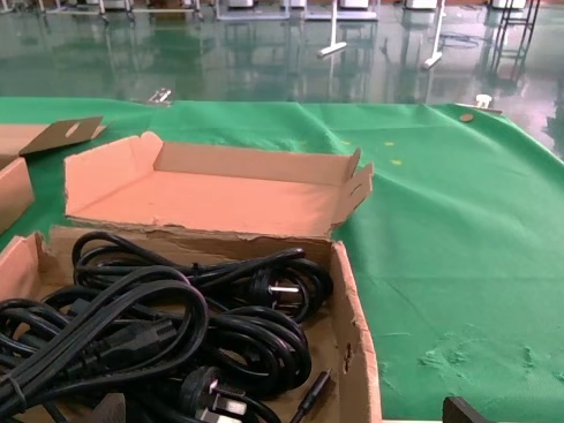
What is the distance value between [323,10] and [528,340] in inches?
187.67

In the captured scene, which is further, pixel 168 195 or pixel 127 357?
pixel 168 195

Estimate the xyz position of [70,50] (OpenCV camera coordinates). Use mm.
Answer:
(-1811, -1386, 3836)

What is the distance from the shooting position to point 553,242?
41.3 centimetres

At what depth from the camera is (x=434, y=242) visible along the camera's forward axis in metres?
0.41

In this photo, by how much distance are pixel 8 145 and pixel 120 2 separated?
5071 millimetres

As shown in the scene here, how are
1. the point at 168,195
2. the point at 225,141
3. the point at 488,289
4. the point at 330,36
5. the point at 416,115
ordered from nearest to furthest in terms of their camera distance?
the point at 488,289
the point at 168,195
the point at 225,141
the point at 416,115
the point at 330,36

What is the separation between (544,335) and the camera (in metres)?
0.32

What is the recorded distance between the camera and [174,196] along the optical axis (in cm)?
46.7

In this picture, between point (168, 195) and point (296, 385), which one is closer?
point (296, 385)

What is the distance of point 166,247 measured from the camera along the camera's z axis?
35.4cm

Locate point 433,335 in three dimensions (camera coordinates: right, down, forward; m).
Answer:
(0.106, 0.088, 0.318)

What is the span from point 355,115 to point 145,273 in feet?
1.58

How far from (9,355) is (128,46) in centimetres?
411.2

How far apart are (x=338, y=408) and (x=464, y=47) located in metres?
4.00

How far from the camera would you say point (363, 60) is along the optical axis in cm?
344.0

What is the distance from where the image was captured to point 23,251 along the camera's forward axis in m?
0.33

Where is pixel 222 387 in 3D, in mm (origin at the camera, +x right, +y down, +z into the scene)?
(-35, 102, 257)

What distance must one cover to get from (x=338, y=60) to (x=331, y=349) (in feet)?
11.16

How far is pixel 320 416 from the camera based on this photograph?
26.4cm

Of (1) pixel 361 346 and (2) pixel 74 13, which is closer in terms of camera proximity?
(1) pixel 361 346

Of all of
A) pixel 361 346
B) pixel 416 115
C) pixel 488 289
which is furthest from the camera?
pixel 416 115

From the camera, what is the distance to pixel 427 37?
389.4 cm
